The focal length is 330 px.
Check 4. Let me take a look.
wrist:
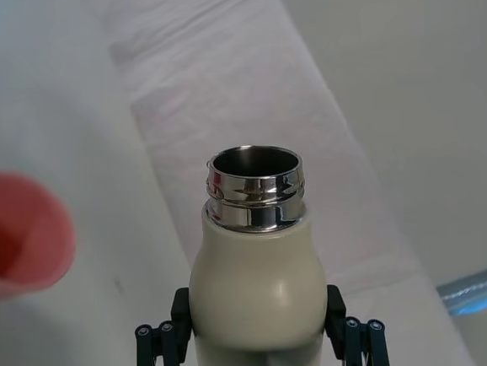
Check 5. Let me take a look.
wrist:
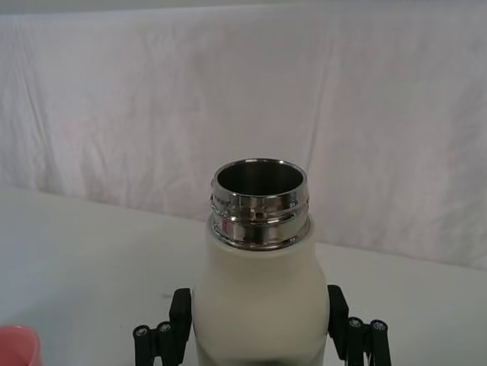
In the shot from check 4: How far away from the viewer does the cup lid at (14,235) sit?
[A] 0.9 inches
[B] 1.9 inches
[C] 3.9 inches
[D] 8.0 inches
D
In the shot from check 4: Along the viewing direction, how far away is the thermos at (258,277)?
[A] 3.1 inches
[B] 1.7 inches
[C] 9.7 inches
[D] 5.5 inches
D
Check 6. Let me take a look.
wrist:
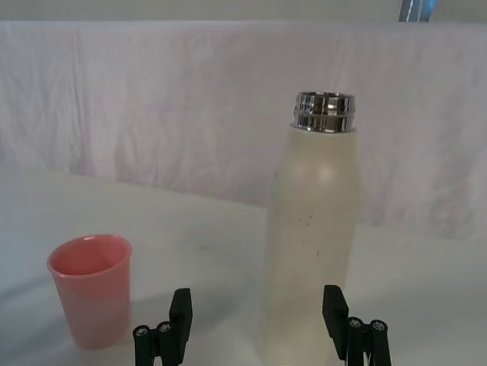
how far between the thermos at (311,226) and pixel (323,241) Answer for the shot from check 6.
0.5 inches.
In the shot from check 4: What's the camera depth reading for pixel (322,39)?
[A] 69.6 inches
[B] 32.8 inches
B
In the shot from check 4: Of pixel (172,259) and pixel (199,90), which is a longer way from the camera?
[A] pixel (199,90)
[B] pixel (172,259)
A
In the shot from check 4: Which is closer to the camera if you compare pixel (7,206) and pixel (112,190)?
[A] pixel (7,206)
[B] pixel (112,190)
A
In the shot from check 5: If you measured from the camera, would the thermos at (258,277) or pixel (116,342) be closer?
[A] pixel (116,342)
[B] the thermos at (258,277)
B
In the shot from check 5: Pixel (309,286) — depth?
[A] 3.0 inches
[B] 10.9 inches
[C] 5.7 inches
C
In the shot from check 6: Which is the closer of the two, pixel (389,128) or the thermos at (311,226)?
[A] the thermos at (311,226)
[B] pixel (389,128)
A
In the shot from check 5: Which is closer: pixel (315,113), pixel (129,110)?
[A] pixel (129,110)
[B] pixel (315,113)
B
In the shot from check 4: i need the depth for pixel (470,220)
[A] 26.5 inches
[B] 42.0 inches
A
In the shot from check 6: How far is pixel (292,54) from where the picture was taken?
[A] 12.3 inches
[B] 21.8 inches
B
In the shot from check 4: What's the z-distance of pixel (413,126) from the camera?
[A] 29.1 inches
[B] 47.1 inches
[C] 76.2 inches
A
